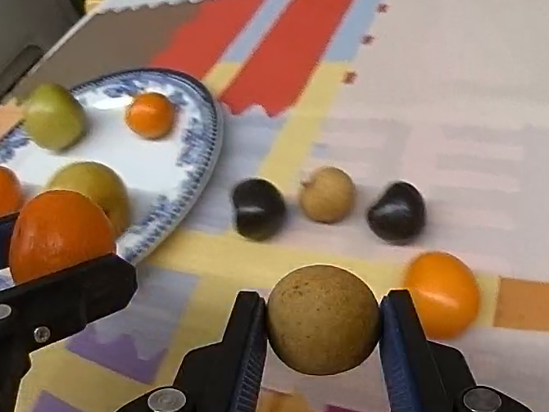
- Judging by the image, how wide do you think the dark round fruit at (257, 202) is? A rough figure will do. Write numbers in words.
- One inch.
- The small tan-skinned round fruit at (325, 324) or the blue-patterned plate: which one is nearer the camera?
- The small tan-skinned round fruit.
